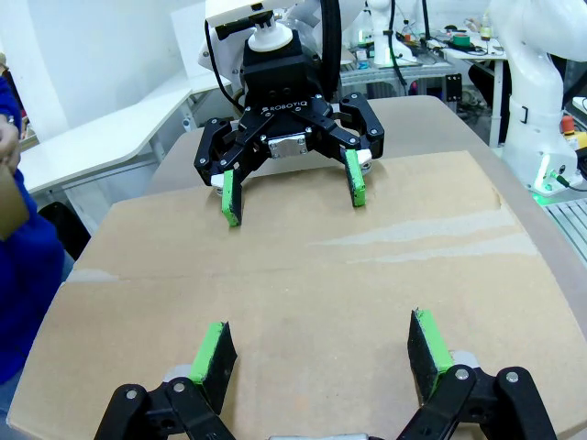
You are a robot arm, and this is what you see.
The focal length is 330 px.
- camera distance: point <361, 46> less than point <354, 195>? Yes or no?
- no
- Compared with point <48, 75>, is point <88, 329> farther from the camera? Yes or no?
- no
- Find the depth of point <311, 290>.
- 0.183 meters
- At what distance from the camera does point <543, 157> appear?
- 0.499 meters
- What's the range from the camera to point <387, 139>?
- 0.528 meters
